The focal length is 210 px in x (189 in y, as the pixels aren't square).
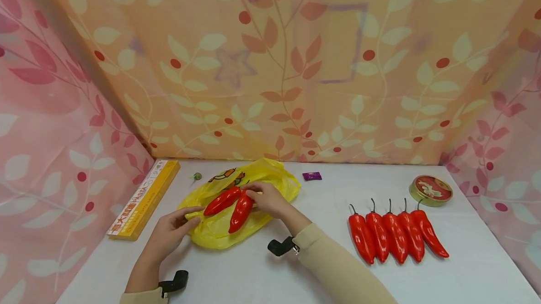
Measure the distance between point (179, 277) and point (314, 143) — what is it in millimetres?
516

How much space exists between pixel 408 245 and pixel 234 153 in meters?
0.56

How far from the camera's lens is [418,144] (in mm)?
650

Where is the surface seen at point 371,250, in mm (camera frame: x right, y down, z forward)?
(236, 256, 500)

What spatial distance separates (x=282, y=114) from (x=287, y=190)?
0.25m

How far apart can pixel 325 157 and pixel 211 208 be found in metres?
0.40

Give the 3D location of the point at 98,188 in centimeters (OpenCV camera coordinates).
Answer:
(-42.3, 9.9, 53.8)

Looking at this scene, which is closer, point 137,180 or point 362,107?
point 362,107

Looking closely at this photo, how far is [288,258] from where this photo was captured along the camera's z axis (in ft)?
1.69

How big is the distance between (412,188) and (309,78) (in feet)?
1.57

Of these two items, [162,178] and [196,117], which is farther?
[162,178]

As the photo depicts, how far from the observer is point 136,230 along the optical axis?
56.6 centimetres

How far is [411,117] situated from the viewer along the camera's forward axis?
22.49 inches

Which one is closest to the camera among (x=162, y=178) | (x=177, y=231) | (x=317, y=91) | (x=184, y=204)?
(x=177, y=231)

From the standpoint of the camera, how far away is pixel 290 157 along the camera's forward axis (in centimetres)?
74.6

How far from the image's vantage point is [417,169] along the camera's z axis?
71.7 centimetres

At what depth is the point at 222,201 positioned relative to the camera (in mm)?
613

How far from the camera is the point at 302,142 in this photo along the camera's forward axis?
677 millimetres

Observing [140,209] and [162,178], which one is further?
[162,178]

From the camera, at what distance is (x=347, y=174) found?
707 millimetres

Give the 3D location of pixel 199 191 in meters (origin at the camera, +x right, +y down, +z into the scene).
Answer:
(-0.198, 0.123, 0.600)

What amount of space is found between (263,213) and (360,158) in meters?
0.38

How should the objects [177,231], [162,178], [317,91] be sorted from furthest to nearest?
[162,178] > [317,91] > [177,231]
